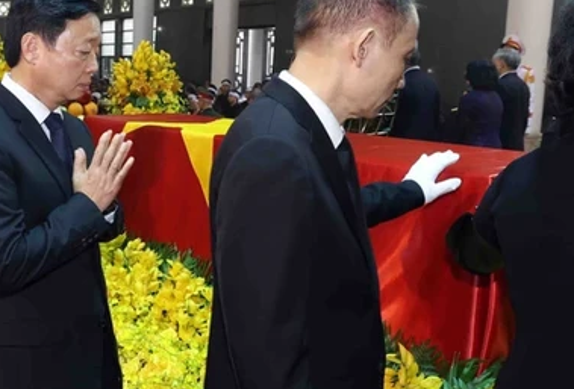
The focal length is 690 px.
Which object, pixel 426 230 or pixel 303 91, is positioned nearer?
pixel 303 91

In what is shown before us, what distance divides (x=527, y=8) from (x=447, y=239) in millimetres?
6922

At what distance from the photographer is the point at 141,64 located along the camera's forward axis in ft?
15.0

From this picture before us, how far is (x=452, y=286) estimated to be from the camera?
2.09 meters

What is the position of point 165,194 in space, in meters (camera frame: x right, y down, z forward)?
(-0.57, 0.00, 3.18)

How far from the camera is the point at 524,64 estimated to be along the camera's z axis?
7993mm

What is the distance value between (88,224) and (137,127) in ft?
6.32

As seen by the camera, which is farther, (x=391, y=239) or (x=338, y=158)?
(x=391, y=239)

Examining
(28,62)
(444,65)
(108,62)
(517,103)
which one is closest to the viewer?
(28,62)

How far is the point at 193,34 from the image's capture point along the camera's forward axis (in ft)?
49.5

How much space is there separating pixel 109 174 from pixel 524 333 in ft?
2.68

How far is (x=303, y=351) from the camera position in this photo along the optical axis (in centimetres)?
104

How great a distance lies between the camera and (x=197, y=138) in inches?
109

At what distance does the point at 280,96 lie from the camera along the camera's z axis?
3.72 ft

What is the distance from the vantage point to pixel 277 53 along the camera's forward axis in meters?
13.2

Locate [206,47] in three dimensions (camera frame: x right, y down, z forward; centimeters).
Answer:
(-177, -321, 1491)

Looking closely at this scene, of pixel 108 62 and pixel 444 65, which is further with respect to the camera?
pixel 108 62

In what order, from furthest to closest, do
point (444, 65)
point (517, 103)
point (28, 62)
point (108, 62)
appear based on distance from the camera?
point (108, 62)
point (444, 65)
point (517, 103)
point (28, 62)

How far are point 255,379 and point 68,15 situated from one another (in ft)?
2.83

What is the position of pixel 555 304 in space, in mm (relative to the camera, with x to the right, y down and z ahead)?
(393, 165, 1119)

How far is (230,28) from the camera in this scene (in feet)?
37.5

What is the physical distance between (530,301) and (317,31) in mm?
547

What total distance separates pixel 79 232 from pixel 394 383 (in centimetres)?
101
